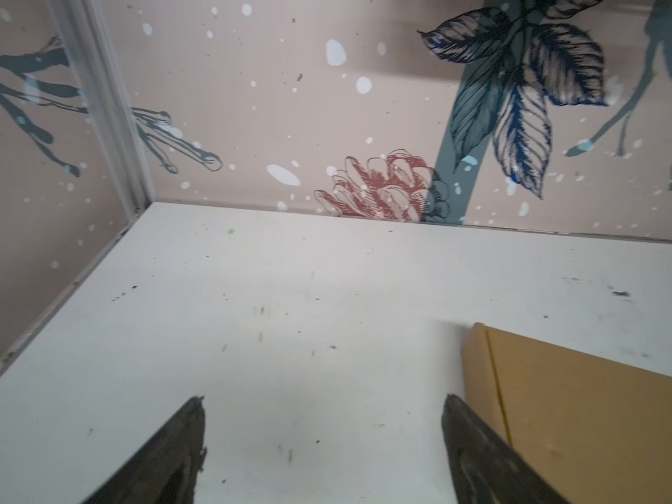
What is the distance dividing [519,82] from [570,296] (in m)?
0.319

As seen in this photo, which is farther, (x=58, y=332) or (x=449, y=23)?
(x=449, y=23)

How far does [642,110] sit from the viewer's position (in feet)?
1.601

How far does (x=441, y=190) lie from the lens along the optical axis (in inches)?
21.97

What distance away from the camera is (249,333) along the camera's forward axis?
328 millimetres

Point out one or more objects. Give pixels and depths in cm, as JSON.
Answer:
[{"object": "paper box", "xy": [597, 415], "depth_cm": 24.7}]

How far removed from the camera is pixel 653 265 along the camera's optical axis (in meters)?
0.527

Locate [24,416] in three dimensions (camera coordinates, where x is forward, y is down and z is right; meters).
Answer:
(0.239, 0.136, -0.276)

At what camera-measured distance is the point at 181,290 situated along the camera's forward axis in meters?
0.361

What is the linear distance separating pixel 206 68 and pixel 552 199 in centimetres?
66.2

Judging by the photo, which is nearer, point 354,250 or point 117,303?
point 117,303

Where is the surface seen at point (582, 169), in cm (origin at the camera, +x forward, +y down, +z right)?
(54.5, -14.3, 45.3)

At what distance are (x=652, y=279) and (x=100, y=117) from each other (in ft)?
3.021

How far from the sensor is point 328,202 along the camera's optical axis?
560 mm

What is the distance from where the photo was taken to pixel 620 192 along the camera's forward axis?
0.574 m

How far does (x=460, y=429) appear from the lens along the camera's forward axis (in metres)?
0.086

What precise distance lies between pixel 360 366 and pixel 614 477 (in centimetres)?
20.1

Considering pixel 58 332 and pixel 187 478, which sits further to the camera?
pixel 58 332
